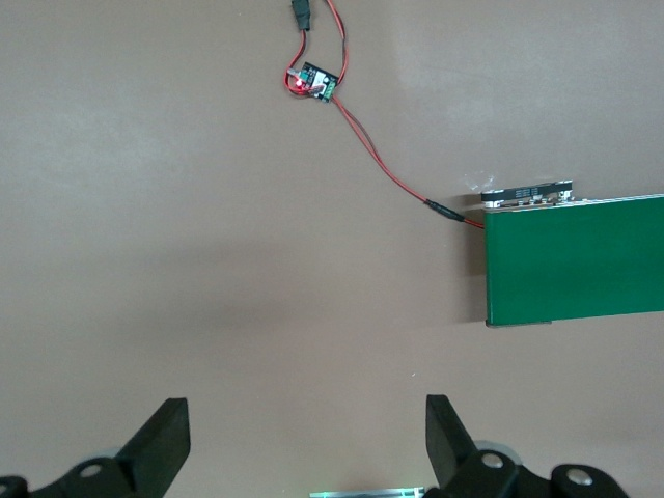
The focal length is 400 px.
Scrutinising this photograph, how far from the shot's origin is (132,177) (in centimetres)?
56.9

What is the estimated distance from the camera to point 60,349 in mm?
634

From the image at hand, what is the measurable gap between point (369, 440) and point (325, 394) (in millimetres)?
108

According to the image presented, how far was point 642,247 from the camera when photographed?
0.490 m

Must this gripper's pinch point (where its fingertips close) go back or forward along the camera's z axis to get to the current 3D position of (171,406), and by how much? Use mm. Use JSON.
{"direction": "back", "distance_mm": 22}

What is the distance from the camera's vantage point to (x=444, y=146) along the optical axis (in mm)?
544

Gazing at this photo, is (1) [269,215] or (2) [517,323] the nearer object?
(2) [517,323]

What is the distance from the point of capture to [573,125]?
20.87 inches

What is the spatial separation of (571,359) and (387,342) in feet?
0.916

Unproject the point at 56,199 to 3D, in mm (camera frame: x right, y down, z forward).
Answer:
(-406, -78, 580)

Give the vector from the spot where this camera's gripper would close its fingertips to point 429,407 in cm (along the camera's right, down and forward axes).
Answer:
(4.5, -0.6, -1.8)

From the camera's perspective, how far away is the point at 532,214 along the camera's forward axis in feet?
1.607

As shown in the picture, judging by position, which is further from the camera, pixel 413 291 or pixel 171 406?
pixel 413 291

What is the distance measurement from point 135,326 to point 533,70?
2.216 feet

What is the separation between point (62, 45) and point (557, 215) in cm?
67.8

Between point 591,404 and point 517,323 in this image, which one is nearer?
point 517,323

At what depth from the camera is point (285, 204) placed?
570mm

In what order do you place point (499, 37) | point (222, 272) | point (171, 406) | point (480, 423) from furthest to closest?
point (480, 423) > point (222, 272) > point (499, 37) > point (171, 406)

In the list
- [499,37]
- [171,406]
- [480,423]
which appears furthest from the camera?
[480,423]

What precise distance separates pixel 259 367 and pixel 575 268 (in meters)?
0.466

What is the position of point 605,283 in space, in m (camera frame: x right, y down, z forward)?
(0.340, 0.038, 0.502)

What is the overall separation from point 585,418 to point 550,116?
1.520ft

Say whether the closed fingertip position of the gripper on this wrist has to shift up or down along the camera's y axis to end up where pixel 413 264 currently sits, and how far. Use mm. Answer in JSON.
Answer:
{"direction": "up", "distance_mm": 47}

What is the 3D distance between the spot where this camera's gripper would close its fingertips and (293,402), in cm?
50.9

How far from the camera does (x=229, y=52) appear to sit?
528 mm

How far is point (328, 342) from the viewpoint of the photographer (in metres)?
0.614

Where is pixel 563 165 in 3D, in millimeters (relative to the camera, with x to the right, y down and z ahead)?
(311, -120, 542)
